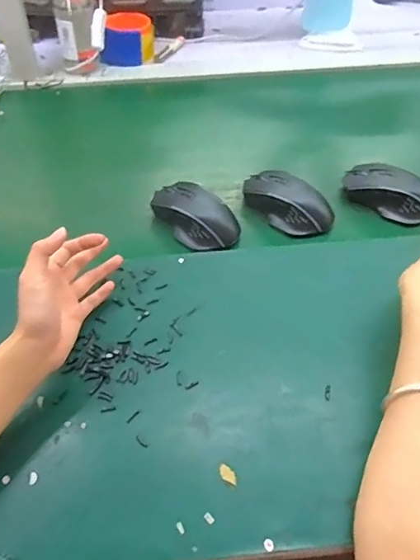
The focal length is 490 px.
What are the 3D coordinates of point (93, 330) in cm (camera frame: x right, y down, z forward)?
(-11.9, 5.1, 49.8)

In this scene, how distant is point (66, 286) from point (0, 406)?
0.419 feet

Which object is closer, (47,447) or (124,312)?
(47,447)

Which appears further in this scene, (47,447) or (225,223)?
(225,223)

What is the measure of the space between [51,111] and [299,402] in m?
0.582

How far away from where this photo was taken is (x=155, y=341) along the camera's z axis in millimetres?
491

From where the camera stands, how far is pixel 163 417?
447 mm

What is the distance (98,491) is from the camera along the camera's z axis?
1.345 feet

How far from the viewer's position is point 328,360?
19.55 inches

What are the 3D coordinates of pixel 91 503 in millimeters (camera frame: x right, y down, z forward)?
(-96, 179, 404)

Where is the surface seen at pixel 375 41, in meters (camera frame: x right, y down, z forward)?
(0.298, -0.429, 0.869)

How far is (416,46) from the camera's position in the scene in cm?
86.7

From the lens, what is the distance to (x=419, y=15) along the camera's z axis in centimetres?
97.4

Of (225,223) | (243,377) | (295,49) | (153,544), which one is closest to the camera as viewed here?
(153,544)

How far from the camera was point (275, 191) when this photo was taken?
0.595m

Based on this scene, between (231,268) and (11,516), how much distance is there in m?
0.317

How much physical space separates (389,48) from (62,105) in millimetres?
576

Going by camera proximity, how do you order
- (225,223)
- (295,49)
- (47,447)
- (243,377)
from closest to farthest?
(47,447) < (243,377) < (225,223) < (295,49)

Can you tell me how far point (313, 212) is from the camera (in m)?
0.593

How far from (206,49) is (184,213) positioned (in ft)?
1.538

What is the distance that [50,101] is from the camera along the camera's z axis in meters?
0.769

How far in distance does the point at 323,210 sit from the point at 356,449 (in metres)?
0.281

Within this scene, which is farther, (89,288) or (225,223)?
(225,223)
